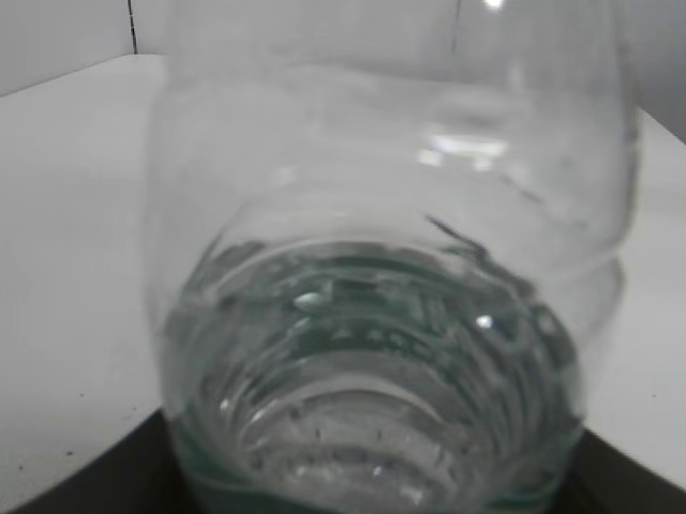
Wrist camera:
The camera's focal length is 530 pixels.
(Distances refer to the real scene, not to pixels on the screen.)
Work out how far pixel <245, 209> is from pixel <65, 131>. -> Approximately 0.185 m.
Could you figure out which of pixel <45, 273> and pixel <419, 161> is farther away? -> Pixel <419, 161>.
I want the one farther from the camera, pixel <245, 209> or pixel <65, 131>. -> Pixel <65, 131>.
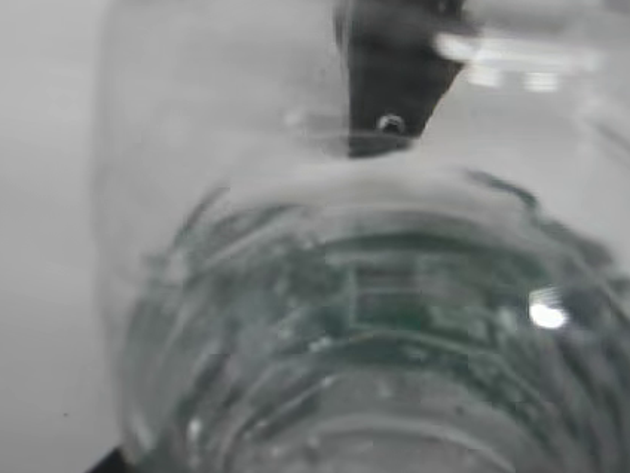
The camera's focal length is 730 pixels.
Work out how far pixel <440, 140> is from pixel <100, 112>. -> Approximately 0.159 m.
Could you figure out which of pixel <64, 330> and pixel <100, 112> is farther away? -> Pixel <100, 112>.
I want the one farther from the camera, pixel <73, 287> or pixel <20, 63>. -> Pixel <20, 63>.
